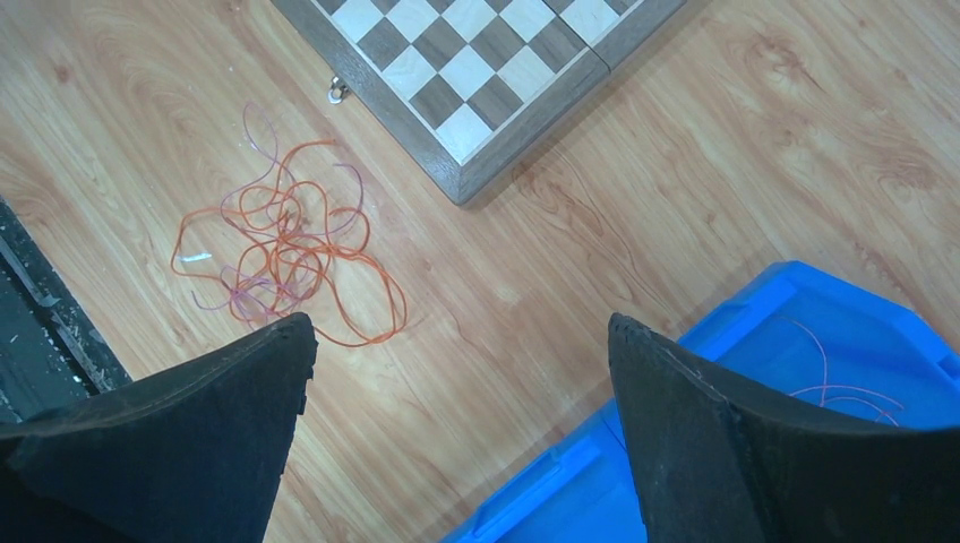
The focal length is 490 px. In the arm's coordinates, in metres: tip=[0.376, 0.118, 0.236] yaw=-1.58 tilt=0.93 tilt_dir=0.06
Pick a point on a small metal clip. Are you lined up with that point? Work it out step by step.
Small metal clip: pixel (337, 93)
Where the gripper would land if lowered vertically: (498, 307)
Gap right in the picture ≈ -0.128 m
Gap up in the picture ≈ 0.173 m
Picture right, in the arm's axes = (cos(yaw), sin(yaw)) = (cos(-1.58), sin(-1.58)) = (-0.009, -1.000)
Picture up, in the arm's axes = (-sin(yaw), cos(yaw)) = (1.000, -0.009)
Move = gap right × picture right + gap up × picture up = -0.128 × (-0.009, -1.000) + 0.173 × (1.000, -0.009) = (0.174, 0.126) m
New position = tip + move = (0.376, 0.118) + (0.174, 0.126) = (0.550, 0.244) m
Length of the move = √(0.174² + 0.126²) = 0.215 m
Lined up (within 0.02 m)? 0.215 ≥ 0.02, so no
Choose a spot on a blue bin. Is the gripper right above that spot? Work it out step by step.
Blue bin: pixel (798, 313)
Where the gripper would land if lowered vertically: (498, 307)
Gap right in the picture ≈ 0.197 m
Gap up in the picture ≈ -0.003 m
Picture right, in the arm's axes = (cos(yaw), sin(yaw)) = (cos(-1.58), sin(-1.58)) = (-0.009, -1.000)
Picture up, in the arm's axes = (-sin(yaw), cos(yaw)) = (1.000, -0.009)
Move = gap right × picture right + gap up × picture up = 0.197 × (-0.009, -1.000) + (-0.003) × (1.000, -0.009) = (-0.005, -0.197) m
New position = tip + move = (0.376, 0.118) + (-0.005, -0.197) = (0.371, -0.079) m
Length of the move = √((-0.005)² + (-0.197)²) = 0.197 m
Lined up (within 0.02 m)? 0.197 ≥ 0.02, so no
